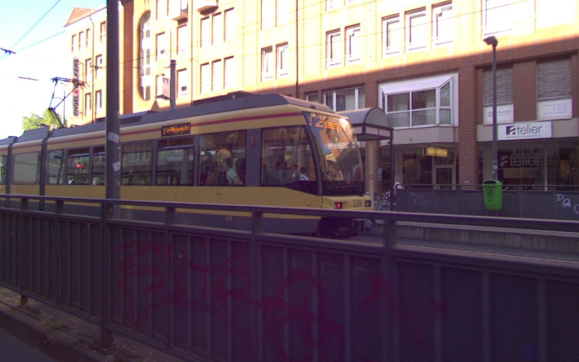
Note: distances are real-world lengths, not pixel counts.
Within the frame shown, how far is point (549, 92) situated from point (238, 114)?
15.1 meters

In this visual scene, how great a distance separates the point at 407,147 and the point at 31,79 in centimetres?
3197

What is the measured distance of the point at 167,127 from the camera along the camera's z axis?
12.2 metres

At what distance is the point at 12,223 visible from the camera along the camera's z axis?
15.2 metres

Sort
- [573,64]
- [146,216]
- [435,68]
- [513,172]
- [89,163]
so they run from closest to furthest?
[146,216] < [89,163] < [573,64] < [435,68] < [513,172]

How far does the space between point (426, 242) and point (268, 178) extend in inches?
152

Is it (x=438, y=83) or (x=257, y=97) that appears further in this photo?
(x=438, y=83)

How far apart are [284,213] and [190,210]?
9.42ft

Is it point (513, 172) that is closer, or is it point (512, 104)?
point (512, 104)

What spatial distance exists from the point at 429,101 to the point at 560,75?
28.2 ft

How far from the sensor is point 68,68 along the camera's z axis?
45727mm

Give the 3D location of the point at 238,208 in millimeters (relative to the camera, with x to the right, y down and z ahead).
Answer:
(-1164, 601, 10265)

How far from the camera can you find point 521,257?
8.94 metres

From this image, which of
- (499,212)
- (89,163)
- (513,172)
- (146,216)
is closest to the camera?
(499,212)

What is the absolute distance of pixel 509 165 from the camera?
2298cm

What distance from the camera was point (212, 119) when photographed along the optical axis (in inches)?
429

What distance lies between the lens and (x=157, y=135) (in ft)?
40.4

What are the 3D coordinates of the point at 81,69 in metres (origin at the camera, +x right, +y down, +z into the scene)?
(-20.57, -10.69, 44.11)

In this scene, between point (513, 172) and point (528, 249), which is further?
point (513, 172)

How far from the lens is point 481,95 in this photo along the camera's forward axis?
20.9 metres

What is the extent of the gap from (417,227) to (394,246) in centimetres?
112

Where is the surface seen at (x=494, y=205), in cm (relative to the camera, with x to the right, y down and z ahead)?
(496, 58, 1138)

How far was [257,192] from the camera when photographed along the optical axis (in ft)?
32.8
